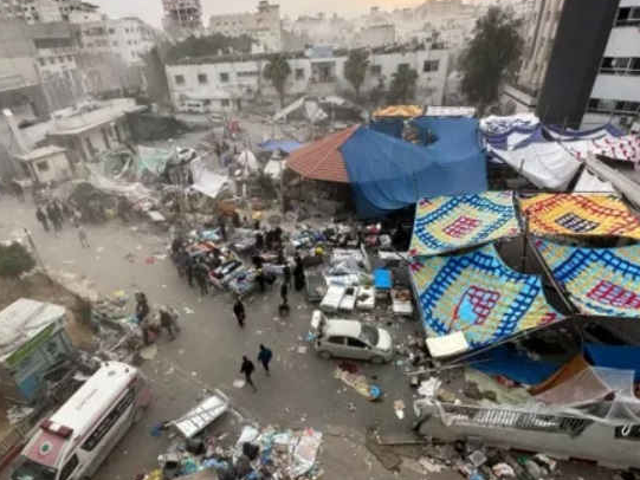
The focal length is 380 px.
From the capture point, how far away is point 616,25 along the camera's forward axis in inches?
987

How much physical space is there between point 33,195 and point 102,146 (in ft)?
28.7

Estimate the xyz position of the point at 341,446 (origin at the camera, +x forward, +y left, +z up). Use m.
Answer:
(8.81, -0.46, -4.74)

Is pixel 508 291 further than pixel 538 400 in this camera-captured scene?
Yes

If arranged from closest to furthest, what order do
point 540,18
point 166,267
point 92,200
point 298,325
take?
1. point 298,325
2. point 166,267
3. point 92,200
4. point 540,18

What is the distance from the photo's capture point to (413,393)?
10113mm

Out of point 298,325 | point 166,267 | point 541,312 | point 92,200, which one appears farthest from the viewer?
point 92,200

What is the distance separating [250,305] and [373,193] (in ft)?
24.6

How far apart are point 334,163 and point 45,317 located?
1297 centimetres

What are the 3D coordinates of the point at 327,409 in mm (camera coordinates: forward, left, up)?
(9633, -147, -4273)

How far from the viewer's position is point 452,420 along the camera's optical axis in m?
8.62

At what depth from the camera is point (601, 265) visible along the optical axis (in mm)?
10531

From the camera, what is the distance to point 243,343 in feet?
38.2

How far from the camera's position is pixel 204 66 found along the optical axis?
41.1 m

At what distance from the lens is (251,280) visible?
13.7m

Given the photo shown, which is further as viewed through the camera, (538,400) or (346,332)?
(346,332)

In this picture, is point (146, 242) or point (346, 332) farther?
point (146, 242)

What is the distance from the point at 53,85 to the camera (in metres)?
31.4

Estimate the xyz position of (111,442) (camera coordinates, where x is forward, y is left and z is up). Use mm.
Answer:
(8383, 4738, -4599)

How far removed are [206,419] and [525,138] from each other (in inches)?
793

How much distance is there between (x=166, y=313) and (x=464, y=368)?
8824mm

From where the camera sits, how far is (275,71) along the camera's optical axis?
131ft

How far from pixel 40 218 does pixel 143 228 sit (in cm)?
477
